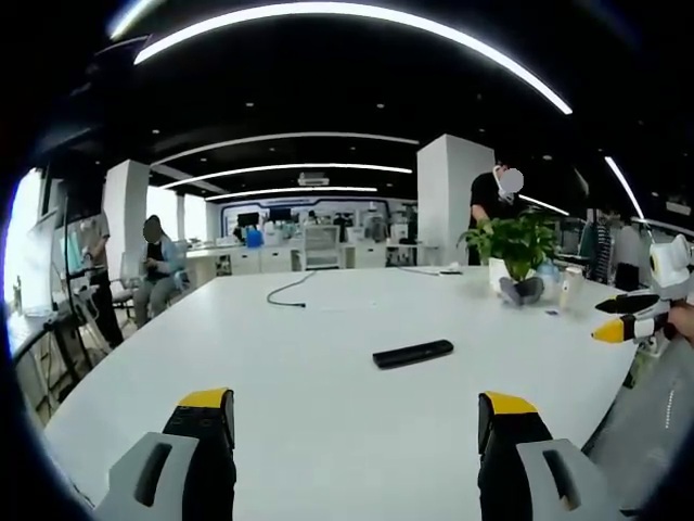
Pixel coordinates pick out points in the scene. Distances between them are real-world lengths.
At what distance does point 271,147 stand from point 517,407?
14.401ft

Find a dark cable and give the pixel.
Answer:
(270, 294)

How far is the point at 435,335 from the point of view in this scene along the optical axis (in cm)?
45.9

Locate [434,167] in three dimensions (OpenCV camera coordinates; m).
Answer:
(1.145, -1.751, 3.078)

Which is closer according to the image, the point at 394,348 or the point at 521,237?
the point at 394,348

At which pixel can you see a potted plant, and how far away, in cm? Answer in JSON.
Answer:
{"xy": [515, 259], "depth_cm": 64.6}

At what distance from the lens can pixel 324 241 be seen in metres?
2.598

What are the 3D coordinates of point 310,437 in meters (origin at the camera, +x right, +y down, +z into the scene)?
(-0.055, 0.176, 0.212)

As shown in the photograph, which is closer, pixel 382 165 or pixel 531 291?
pixel 531 291

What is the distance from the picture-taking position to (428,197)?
3350 millimetres

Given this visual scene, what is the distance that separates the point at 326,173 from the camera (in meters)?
5.185

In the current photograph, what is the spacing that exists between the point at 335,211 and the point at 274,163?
6.312 ft

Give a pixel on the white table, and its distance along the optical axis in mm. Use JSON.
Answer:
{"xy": [325, 413], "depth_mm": 255}

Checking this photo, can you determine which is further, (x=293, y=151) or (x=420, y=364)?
(x=293, y=151)

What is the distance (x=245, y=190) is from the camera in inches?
197.01

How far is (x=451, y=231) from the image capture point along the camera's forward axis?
2.937 m

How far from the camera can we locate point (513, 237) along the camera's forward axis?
64.2 centimetres

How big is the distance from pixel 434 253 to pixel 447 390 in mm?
3170

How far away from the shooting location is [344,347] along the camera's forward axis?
42.2 cm

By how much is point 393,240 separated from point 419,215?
0.848 m

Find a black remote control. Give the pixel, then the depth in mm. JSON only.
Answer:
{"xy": [413, 354], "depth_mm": 377}
